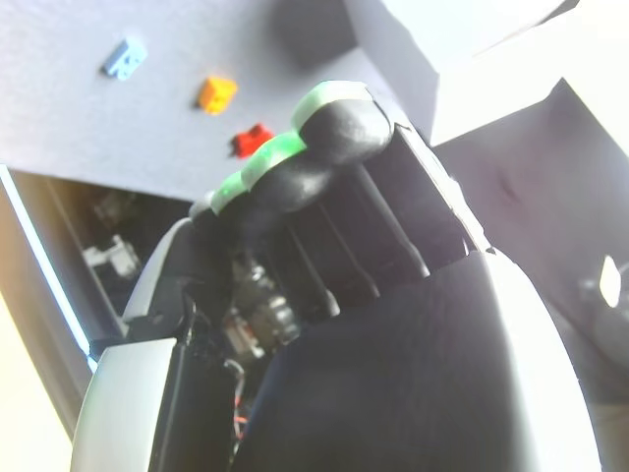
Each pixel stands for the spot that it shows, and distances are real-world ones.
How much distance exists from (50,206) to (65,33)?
45.7 cm

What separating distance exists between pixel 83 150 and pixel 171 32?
0.520ft

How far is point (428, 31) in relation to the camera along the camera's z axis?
0.757 ft

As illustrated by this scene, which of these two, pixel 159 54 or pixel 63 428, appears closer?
pixel 159 54

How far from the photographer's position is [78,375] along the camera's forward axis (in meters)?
0.448

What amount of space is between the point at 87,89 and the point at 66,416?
15.93 inches

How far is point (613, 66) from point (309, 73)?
412 millimetres

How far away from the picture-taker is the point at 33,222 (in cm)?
51.7

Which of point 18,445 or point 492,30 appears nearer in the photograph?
point 492,30

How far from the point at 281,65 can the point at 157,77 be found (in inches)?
5.51

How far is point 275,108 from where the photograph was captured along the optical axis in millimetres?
448

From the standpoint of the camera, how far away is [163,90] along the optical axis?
1.062 ft

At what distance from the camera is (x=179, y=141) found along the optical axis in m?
0.401

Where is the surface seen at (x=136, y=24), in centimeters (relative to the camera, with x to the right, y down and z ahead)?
(-15.9, -18.0, 25.2)

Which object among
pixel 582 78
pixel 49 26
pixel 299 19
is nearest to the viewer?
pixel 49 26

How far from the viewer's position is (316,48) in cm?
38.8

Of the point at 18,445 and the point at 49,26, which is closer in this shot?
the point at 49,26

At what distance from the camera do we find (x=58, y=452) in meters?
0.389

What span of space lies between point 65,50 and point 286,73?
224 millimetres

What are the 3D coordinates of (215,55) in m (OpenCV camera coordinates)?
(-0.120, -0.194, 0.320)

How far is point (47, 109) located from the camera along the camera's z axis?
27.3 cm

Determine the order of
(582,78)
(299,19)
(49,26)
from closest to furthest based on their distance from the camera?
(49,26)
(299,19)
(582,78)

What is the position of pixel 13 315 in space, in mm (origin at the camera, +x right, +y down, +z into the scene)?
(-434, 86, 423)
